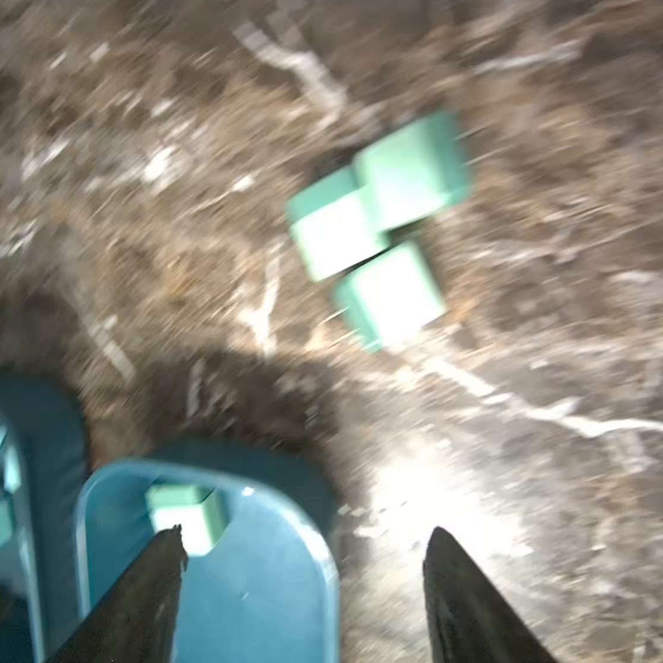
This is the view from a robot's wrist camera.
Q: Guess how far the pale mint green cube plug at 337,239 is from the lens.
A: approx. 0.213 m
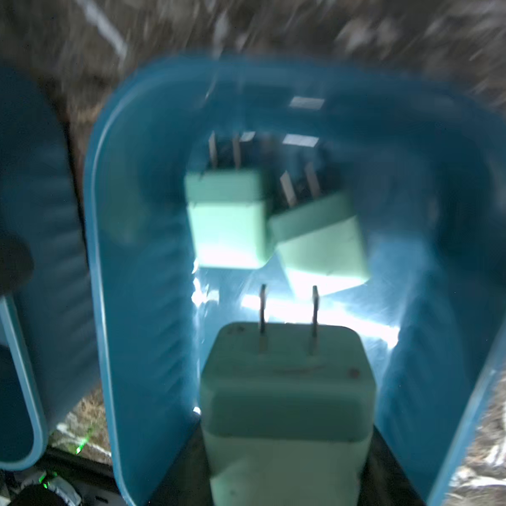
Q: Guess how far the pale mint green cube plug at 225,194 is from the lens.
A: approx. 0.142 m
